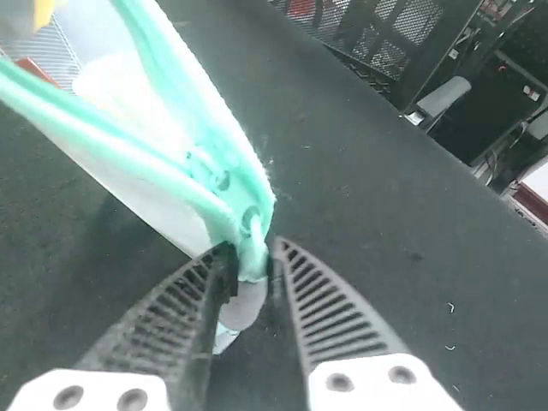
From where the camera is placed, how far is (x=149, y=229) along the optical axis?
0.280 meters

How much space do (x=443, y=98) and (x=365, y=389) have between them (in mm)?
716

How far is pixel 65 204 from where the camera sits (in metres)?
0.272

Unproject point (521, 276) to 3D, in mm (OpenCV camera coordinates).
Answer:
(231, 69, 357)

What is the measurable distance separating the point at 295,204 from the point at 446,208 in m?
0.158

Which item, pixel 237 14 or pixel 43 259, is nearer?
pixel 43 259

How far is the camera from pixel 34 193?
27.0 centimetres

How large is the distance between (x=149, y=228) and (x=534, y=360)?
32.0 centimetres

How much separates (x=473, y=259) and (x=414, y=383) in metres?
0.318

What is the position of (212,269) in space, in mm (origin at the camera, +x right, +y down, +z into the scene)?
(-17, 21, 116)

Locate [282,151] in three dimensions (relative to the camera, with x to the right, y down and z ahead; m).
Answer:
(0.013, -0.046, 0.363)

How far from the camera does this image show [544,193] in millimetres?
1415

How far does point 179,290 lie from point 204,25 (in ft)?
1.333

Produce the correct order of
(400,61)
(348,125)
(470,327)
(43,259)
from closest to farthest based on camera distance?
(43,259), (470,327), (348,125), (400,61)

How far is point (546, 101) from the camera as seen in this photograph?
1.286m

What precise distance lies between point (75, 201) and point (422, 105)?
22.36 inches

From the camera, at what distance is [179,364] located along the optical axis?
0.271 feet

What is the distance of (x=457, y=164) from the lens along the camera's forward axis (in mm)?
424

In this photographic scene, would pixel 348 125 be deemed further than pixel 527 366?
Yes

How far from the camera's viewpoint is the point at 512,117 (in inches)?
51.45

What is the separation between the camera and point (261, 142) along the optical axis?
362 mm

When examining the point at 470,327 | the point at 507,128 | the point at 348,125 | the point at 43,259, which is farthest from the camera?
the point at 507,128

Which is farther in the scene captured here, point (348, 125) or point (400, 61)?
point (400, 61)
